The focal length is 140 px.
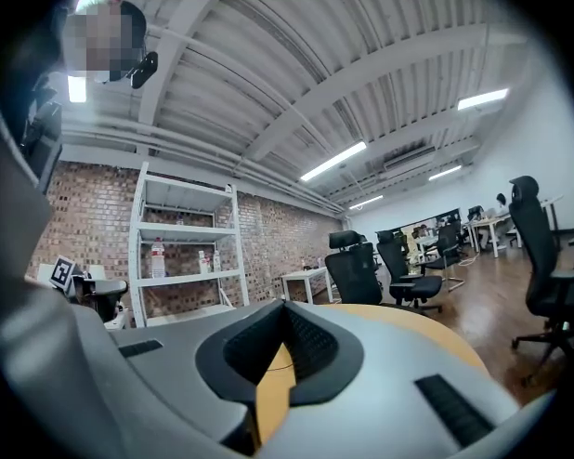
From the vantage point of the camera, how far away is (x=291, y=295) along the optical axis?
2515 mm

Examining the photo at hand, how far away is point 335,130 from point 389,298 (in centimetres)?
311.4

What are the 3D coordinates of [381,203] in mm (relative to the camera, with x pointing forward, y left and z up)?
(3980, -3031, 860)

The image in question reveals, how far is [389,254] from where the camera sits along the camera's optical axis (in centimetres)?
138.0

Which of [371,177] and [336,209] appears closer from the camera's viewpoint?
[371,177]

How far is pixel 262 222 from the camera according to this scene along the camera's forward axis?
8.218ft

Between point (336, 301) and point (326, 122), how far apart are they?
3196mm

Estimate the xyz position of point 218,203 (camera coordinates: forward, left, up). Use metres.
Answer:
(1.530, 0.794, 0.310)

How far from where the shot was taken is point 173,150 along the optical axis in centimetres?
132.8

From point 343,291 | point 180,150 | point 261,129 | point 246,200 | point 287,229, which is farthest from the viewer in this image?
point 287,229

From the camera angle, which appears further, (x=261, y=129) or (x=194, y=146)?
(x=261, y=129)

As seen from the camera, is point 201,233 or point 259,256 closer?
point 201,233

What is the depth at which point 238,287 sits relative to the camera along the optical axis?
1830 millimetres

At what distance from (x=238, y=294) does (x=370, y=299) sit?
1622 mm

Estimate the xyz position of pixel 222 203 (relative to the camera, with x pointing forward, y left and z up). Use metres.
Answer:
(1.573, 0.767, 0.305)

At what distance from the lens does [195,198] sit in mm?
1307

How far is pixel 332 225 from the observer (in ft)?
15.843

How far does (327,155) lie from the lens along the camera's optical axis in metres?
2.606

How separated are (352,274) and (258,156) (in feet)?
6.553

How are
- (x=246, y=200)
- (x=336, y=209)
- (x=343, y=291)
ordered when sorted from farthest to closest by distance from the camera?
(x=336, y=209) → (x=246, y=200) → (x=343, y=291)

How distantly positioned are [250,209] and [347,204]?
3.649 meters

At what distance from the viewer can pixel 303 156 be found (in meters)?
2.564

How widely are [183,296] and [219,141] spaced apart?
2169 mm
